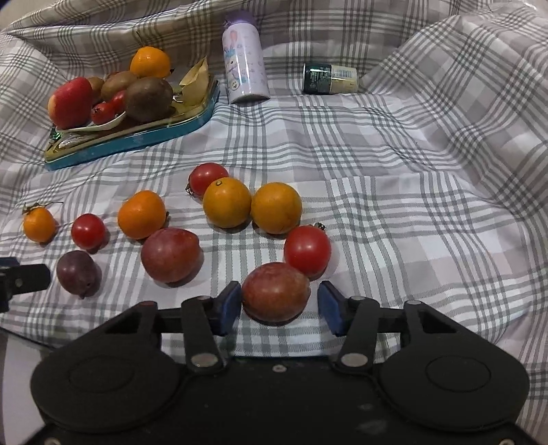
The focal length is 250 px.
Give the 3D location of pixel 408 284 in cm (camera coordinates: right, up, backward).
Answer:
(9.4, -4.3, -16.9)

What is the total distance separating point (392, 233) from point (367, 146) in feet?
0.436

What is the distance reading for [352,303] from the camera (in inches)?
3.84

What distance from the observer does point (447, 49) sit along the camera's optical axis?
248 millimetres

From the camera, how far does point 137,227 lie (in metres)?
0.183

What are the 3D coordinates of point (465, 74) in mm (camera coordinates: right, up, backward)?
(244, 201, -224)

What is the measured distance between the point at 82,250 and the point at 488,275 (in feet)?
1.227

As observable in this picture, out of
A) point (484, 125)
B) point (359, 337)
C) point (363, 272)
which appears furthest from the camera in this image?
point (484, 125)

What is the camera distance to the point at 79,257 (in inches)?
6.14

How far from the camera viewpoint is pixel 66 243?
193 millimetres

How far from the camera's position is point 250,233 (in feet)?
0.661

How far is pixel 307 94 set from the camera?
15.96 inches

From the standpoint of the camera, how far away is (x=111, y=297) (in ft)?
0.529

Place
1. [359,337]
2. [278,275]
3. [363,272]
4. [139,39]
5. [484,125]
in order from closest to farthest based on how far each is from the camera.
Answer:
[359,337] < [278,275] < [363,272] < [484,125] < [139,39]

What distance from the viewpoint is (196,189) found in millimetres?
214

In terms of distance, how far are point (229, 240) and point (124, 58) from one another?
467 mm

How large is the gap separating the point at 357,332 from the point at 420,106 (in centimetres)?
37.8

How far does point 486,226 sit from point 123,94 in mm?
463

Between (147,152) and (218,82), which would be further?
(218,82)

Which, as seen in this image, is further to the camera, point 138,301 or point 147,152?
point 147,152

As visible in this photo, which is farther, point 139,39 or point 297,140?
point 139,39

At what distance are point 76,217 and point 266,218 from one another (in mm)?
219

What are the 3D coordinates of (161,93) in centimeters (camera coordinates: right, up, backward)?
(-14.5, 16.1, -25.6)
